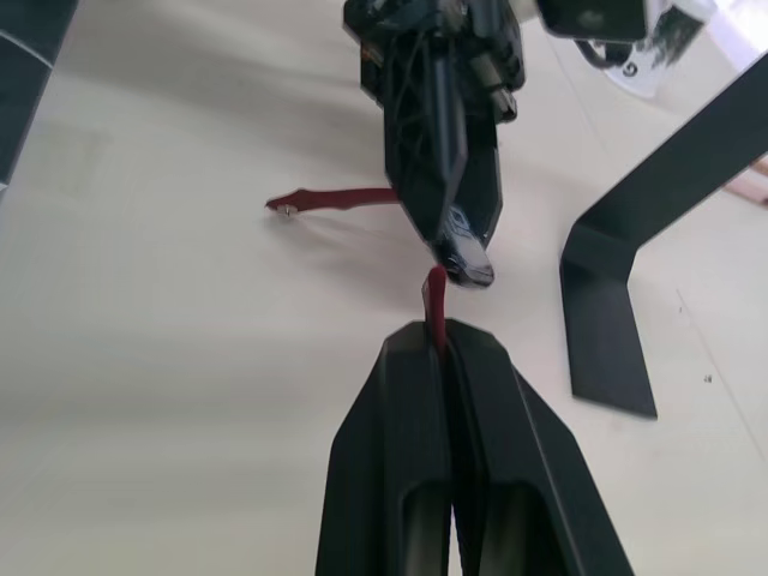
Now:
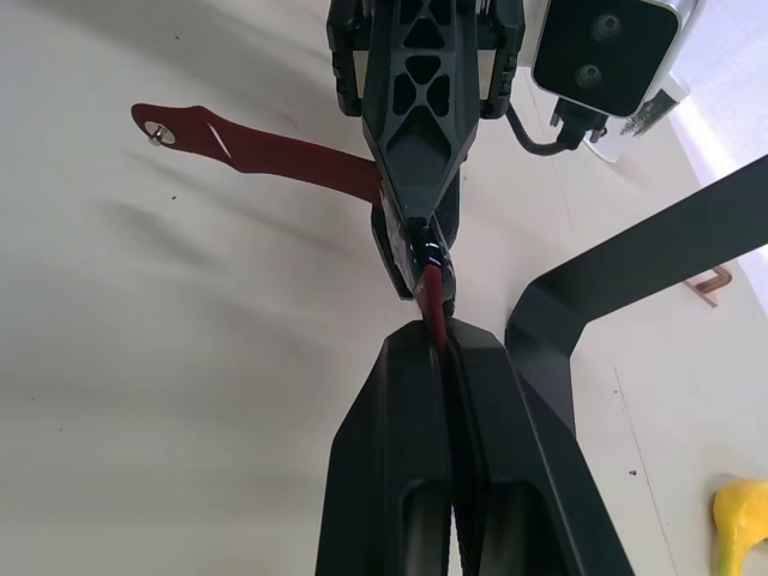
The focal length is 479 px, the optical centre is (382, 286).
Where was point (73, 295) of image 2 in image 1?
[211, 287]
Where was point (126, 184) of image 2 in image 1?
[228, 201]
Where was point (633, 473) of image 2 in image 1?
[708, 380]
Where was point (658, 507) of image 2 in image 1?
[739, 407]
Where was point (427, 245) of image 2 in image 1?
moved
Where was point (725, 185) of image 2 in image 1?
[732, 92]
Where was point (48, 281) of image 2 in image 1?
[193, 279]
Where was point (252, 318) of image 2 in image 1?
[341, 286]
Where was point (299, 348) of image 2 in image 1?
[381, 304]
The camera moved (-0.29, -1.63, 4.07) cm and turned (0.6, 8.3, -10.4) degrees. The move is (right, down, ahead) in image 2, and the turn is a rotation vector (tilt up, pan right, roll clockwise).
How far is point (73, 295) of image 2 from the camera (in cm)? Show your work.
Same point in image 1: (211, 287)
Lens distortion: small
Corrected for the turn = (211, 287) rotated by (-0.6, -8.3, 10.4) degrees = (131, 253)
Parallax in x = 131 − 73 = 58 px
Pixels from centre = 131 − 382 = -251 px
Depth = (focal length × move right − pixels from centre × move ahead) / parallax = (479 × (-0.29) − (-251) × 4.07) / 58 = (-138.91 − (-1021.57)) / 58 = 882.66 / 58 = 15.2 cm
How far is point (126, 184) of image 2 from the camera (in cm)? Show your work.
Same point in image 1: (228, 201)
Lens distortion: small
Corrected for the turn = (228, 201) rotated by (-0.6, -8.3, 10.4) degrees = (167, 167)
Parallax in x = 167 − 126 = 41 px
Pixels from centre = 167 − 382 = -215 px
Depth = (focal length × move right − pixels from centre × move ahead) / parallax = (479 × (-0.29) − (-215) × 4.07) / 41 = (-138.91 − (-875.05)) / 41 = 736.14 / 41 = 18.0 cm
